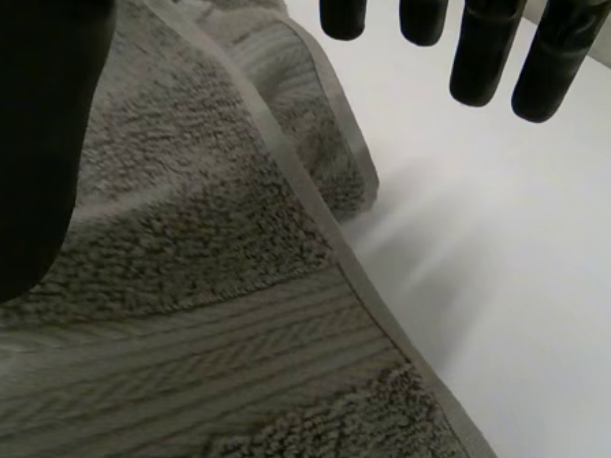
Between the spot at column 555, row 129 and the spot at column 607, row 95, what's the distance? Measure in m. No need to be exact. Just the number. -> 0.13
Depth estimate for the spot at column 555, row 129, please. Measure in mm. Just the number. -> 408
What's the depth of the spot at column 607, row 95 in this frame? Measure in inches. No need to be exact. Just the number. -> 19
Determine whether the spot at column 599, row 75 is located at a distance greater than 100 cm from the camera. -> No
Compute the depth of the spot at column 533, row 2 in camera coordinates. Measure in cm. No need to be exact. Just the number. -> 56
